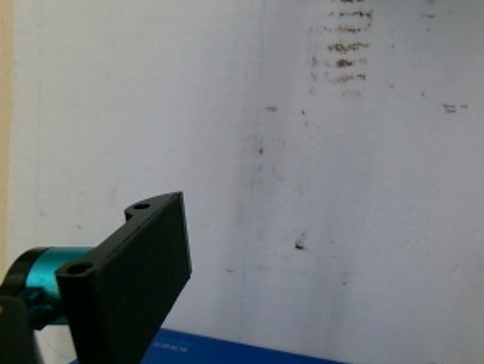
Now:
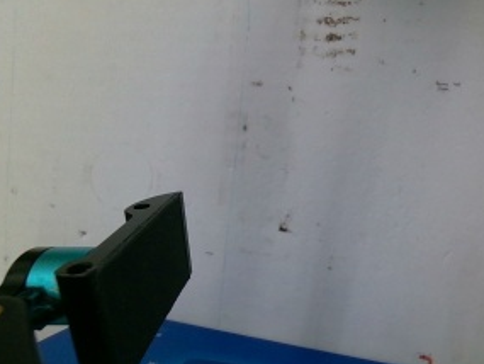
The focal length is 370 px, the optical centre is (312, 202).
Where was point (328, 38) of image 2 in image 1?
[339, 64]
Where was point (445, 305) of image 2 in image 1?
[456, 317]
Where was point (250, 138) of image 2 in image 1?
[266, 161]
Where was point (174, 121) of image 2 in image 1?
[192, 146]
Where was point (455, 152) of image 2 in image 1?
[463, 171]
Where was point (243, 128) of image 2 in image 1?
[259, 151]
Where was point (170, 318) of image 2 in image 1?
[192, 331]
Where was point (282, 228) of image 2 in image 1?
[298, 246]
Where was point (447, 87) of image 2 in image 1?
[454, 109]
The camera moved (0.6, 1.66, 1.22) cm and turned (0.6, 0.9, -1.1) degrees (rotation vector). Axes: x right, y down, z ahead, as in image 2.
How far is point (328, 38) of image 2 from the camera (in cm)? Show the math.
Same point in image 1: (339, 64)
Lens distortion: small
Corrected for the turn = (339, 64) rotated by (-0.6, -0.9, 1.1) degrees = (336, 69)
Shift in y = 69 - 38 = 31 px
Pixels from centre = 69 - 202 = -133 px
Depth = (focal length * move down - pixels from centre * move ahead) / shift = (370 * 1.66 - (-133) * 1.22) / 31 = (614.2 - (-162.26)) / 31 = 776.46 / 31 = 25.0 cm
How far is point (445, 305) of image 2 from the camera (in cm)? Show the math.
Same point in image 1: (456, 317)
Lens distortion: small
Corrected for the turn = (456, 317) rotated by (-0.6, -0.9, 1.1) degrees = (448, 323)
Shift in y = 323 - 305 = 18 px
Pixels from centre = 323 - 202 = 121 px
Depth = (focal length * move down - pixels from centre * move ahead) / shift = (370 * 1.66 - 121 * 1.22) / 18 = (614.2 - 147.62) / 18 = 466.58 / 18 = 25.9 cm
